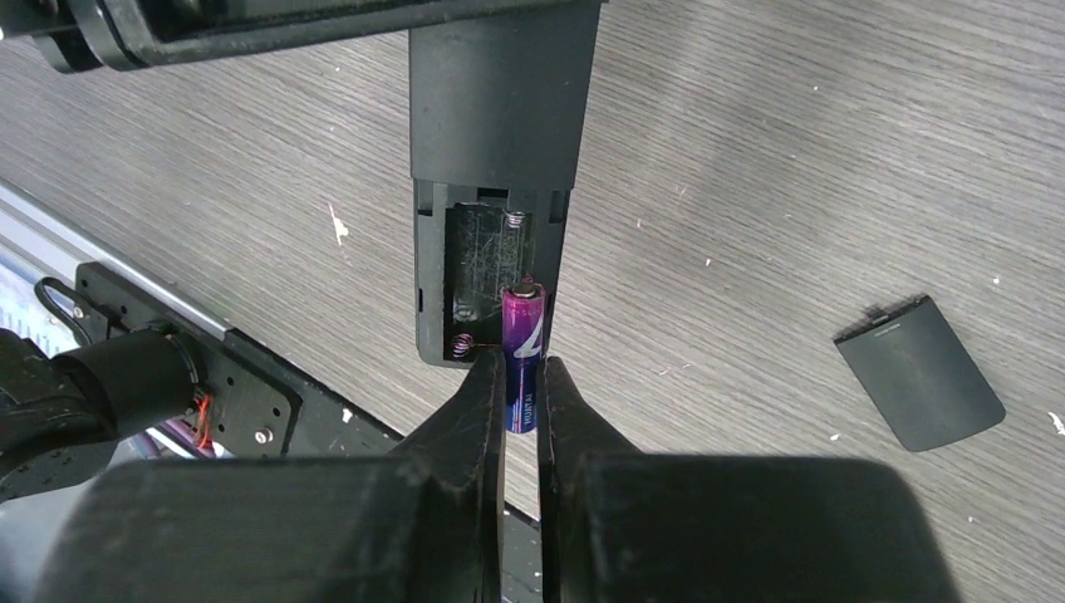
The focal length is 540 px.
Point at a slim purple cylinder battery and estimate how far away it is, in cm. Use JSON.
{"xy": [523, 295], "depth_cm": 13.1}
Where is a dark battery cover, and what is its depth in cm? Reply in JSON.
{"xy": [914, 369], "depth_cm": 21.2}
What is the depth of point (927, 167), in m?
0.200
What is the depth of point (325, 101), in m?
0.285
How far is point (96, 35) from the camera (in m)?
0.081
